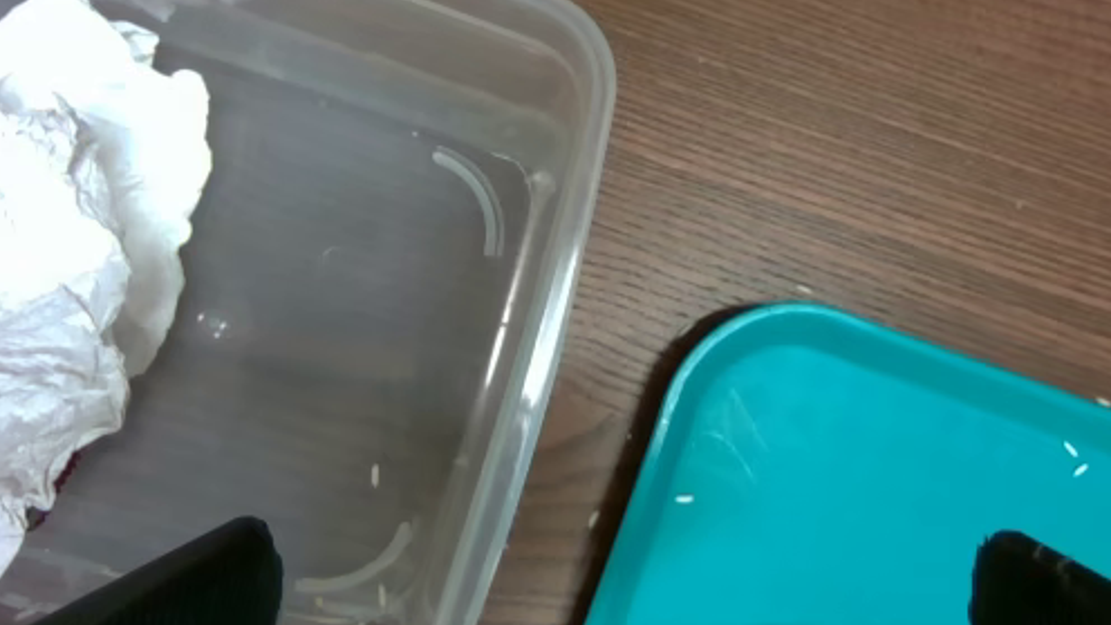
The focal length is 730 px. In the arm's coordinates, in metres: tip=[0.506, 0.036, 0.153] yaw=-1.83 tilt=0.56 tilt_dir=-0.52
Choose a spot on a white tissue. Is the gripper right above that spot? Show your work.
White tissue: at (57, 133)
Going straight down, the gripper lands at: (553, 439)
Error right in the image: about -0.131 m
Error up in the image: about 0.083 m
Image right, in the arm's axes = (cos(yaw), sin(yaw)) = (cos(-1.83), sin(-1.83)) = (-0.256, -0.967)
Image up, in the arm's axes = (-sin(yaw), cos(yaw)) = (0.967, -0.256)
Move = error right * image right + error up * image up = -0.131 * (-0.256, -0.967) + 0.083 * (0.967, -0.256) = (0.114, 0.105) m
Goal = tip + move = (0.506, 0.036) + (0.114, 0.105) = (0.620, 0.141) m
Distance to move = sqrt(0.114^2 + 0.105^2) = 0.155 m
Lined up (within 0.02 m)? 0.155 >= 0.02, so no
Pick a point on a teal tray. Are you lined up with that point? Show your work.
Teal tray: at (854, 449)
Going straight down, the gripper lands at: (553, 439)
Error right in the image: about 0.108 m
Error up in the image: about -0.004 m
Image right, in the arm's axes = (cos(yaw), sin(yaw)) = (cos(-1.83), sin(-1.83)) = (-0.256, -0.967)
Image up, in the arm's axes = (-sin(yaw), cos(yaw)) = (0.967, -0.256)
Move = error right * image right + error up * image up = 0.108 * (-0.256, -0.967) + (-0.004) * (0.967, -0.256) = (-0.032, -0.103) m
Goal = tip + move = (0.506, 0.036) + (-0.032, -0.103) = (0.474, -0.067) m
Distance to move = sqrt((-0.032)^2 + (-0.103)^2) = 0.108 m
Lined up (within 0.02 m)? 0.108 >= 0.02, so no
